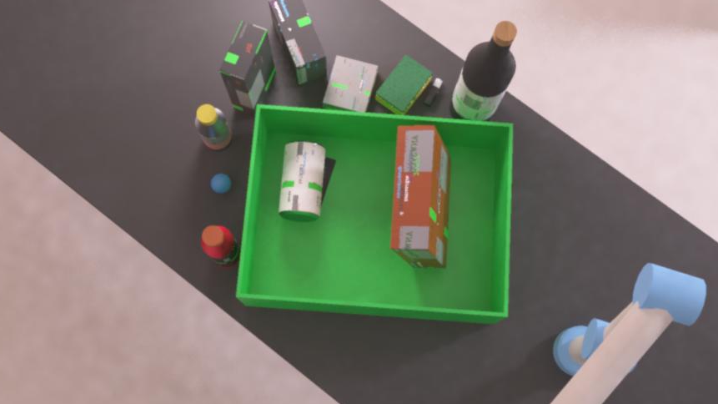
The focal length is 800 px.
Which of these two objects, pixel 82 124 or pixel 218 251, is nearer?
pixel 218 251

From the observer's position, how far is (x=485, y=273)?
1303mm

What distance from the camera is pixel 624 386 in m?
1.267

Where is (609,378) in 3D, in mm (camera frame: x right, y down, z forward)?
(296, 208, 940)

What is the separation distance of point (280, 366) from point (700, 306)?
1194 millimetres

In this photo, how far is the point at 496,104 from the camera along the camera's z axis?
1.272 meters

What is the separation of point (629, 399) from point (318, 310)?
0.514m

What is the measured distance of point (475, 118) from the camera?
1.312 m

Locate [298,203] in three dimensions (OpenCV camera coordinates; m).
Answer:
(-0.095, 0.002, 1.256)

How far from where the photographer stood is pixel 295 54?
1.295 meters

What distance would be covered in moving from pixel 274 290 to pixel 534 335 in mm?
425

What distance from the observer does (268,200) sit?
1324mm

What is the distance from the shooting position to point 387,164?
134.3 cm

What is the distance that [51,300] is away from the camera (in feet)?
6.416

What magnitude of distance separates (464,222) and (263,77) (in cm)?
40.8

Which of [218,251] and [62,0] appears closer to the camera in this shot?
[218,251]

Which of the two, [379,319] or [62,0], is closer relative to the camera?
[379,319]
